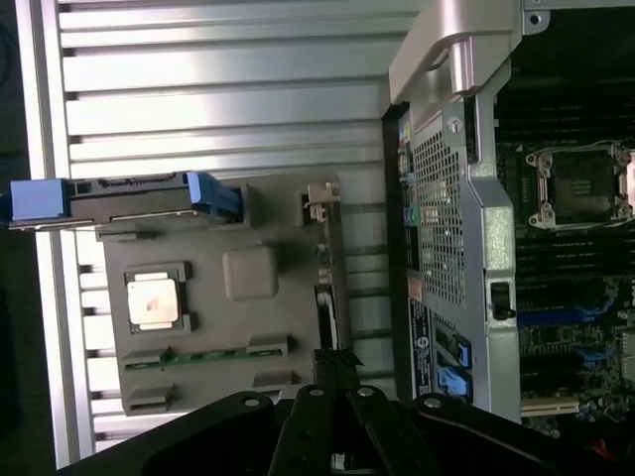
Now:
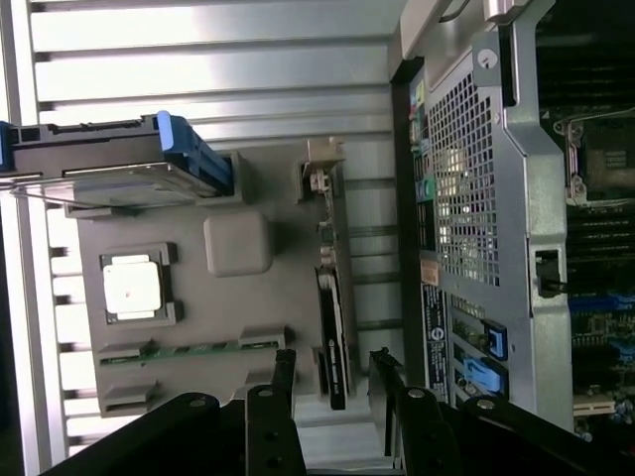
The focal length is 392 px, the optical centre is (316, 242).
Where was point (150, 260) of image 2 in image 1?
[168, 277]
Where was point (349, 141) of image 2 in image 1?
[345, 170]
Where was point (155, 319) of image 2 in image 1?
[172, 329]
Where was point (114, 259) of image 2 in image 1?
[137, 276]
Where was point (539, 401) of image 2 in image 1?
[493, 404]
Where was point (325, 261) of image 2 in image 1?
[323, 281]
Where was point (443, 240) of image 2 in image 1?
[425, 263]
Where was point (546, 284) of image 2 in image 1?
[499, 309]
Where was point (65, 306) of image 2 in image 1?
[92, 317]
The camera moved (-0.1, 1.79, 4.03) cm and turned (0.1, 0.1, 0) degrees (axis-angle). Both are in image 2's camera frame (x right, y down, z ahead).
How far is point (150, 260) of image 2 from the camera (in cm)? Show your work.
Same point in image 1: (168, 277)
Lens distortion: small
Corrected for the turn = (168, 277) rotated by (-0.1, -0.1, 0) degrees = (167, 278)
Disparity in y = 278 - 260 = 18 px
Pixels from centre = 278 - 242 = 36 px
Depth = (focal length × move down - pixels from centre × move ahead) / disparity = (392 × 1.79 - 36 × 4.03) / 18 = (701.68 - 145.08) / 18 = 556.6 / 18 = 30.9 cm
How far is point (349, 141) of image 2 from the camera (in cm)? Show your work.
Same point in image 1: (345, 170)
Lens distortion: small
Corrected for the turn = (345, 170) rotated by (-0.1, -0.1, 0) degrees = (344, 171)
Disparity in y = 171 - 141 = 30 px
Pixels from centre = 171 - 242 = -71 px
Depth = (focal length × move down - pixels from centre × move ahead) / disparity = (392 × 1.79 - (-71) × 4.03) / 30 = (701.68 - (-286.13)) / 30 = 987.81 / 30 = 32.9 cm
